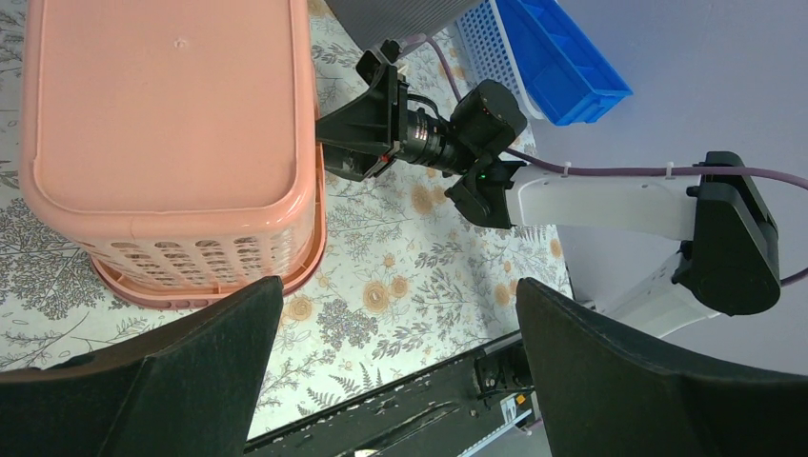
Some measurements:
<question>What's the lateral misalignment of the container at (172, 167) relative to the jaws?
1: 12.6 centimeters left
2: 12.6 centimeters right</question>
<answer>1</answer>
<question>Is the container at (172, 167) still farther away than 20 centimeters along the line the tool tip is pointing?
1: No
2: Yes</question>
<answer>1</answer>
